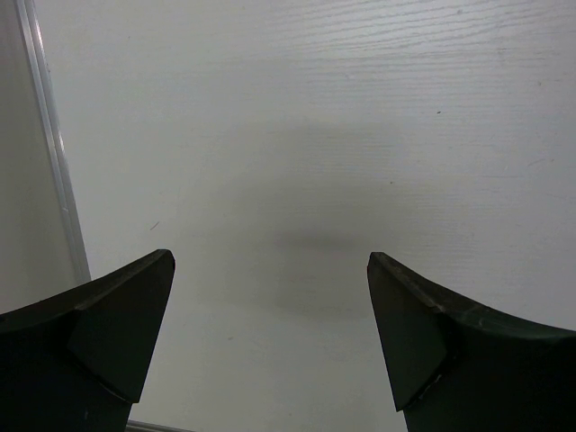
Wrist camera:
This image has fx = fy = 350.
**Question:** Distance from camera: which is greater, the surface at (69, 135) or the surface at (526, 326)? Tell me briefly.
**Answer:** It would be the surface at (69, 135).

**Question:** what depth is the surface at (443, 265) at
Tell me briefly.
**Answer:** Around 288 millimetres.

**Question:** How far does the surface at (36, 411) lie from the point of view of this shot? Tell me briefly.
**Answer:** I'd say 71 millimetres.

**Question:** Looking at this photo, what's the depth of the surface at (30, 250)? Tell me briefly.
**Answer:** It's roughly 365 millimetres from the lens.

**Question:** Depth to the surface at (155, 25), please. Tell me briefly.
**Answer:** The depth is 281 millimetres.

**Question:** How far off is the surface at (551, 28) from whoever took this picture? Tell me briefly.
**Answer:** 226 millimetres.

